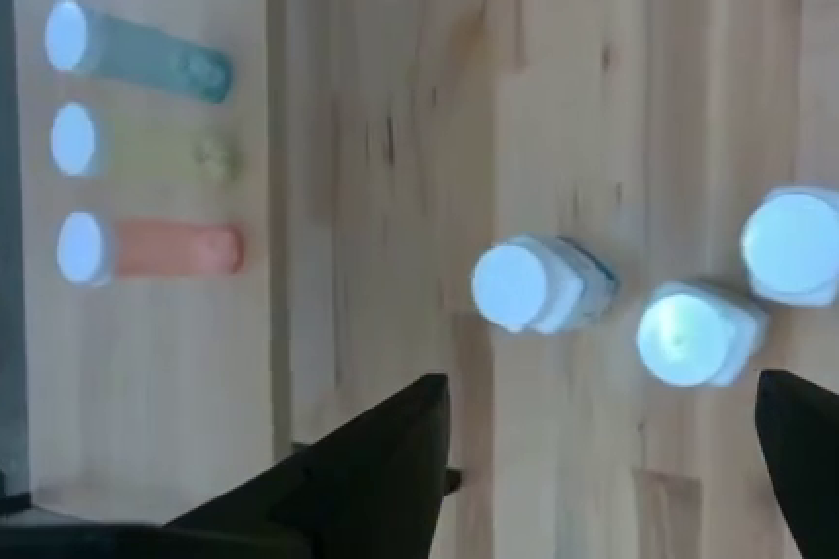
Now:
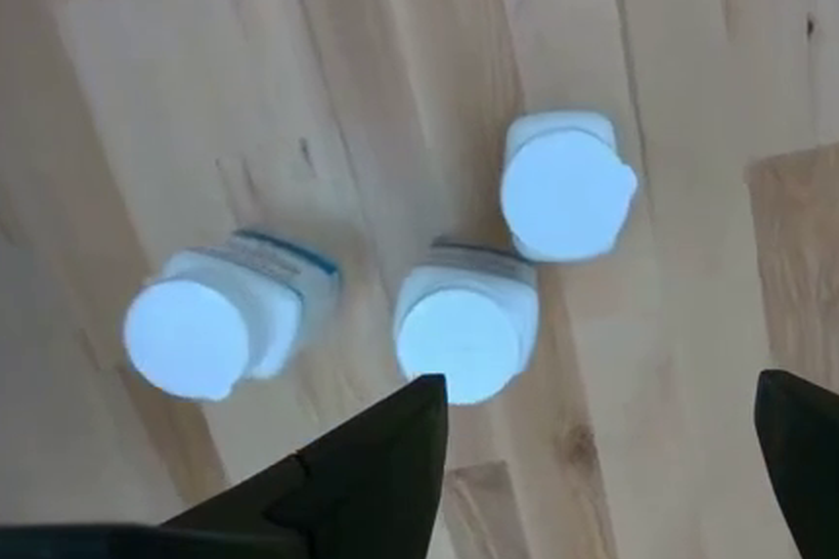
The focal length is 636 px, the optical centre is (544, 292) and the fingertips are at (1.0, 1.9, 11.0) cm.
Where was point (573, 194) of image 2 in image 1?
[799, 241]
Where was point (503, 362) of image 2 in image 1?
[707, 361]
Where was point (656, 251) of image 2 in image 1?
out of view
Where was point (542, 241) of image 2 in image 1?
[766, 272]
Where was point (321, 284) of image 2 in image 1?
[601, 284]
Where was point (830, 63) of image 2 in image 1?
out of view
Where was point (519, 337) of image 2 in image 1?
[729, 347]
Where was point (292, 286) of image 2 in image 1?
[581, 274]
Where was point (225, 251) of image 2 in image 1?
[547, 241]
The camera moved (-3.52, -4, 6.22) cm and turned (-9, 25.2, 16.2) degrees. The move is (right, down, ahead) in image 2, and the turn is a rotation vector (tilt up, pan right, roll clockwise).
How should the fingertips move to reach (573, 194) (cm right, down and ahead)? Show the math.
Same point in image 1: (799, 241)
Lens distortion: small
Without the rotation = (799, 241) rotated by (9, -25.2, -16.2) degrees = (476, 116)
Disparity in x = 476 - 573 = -97 px
Pixels from centre = 476 - 544 = -68 px
Depth = (focal length × move right - pixels from centre × move ahead) / disparity = (636 × (-3.52) - (-68) × 6.22) / (-97) = (-2238.72 - (-422.96)) / (-97) = -1815.76 / (-97) = 18.7 cm
Right of the camera = (x - centre x) × depth / focal length = (573 - 544) × 18.7 / 636 = 0.9 cm
Down from the camera = (y - centre y) × depth / focal length = (194 - 292) × 18.7 / 636 = -2.9 cm
From the fingertips = (right, down, depth) - fingertips = (0.9, -2.9, 18.7) - (1.0, 1.9, 11.0) = (-0.1, -4.8, 7.7) cm
Between the fingers? no
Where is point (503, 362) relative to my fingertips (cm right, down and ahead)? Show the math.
Same point in image 1: (707, 361)
Lens distortion: small
Without the rotation = (707, 361) rotated by (9, -25.2, -16.2) degrees = (424, 252)
Disparity in y = 252 - 362 = -110 px
Pixels from centre = 252 - 292 = -40 px
Depth = (focal length × move down - pixels from centre × move ahead) / disparity = (636 × (-4) - (-40) × 6.22) / (-110) = (-2544 - (-248.8)) / (-110) = -2295.2 / (-110) = 20.9 cm
Right of the camera = (x - centre x) × depth / focal length = (503 - 544) × 20.9 / 636 = -1.3 cm
Down from the camera = (y - centre y) × depth / focal length = (362 - 292) × 20.9 / 636 = 2.3 cm
From the fingertips = (right, down, depth) - fingertips = (-1.3, 2.3, 20.9) - (1.0, 1.9, 11.0) = (-2.3, 0.4, 9.9) cm
Between the fingers? no
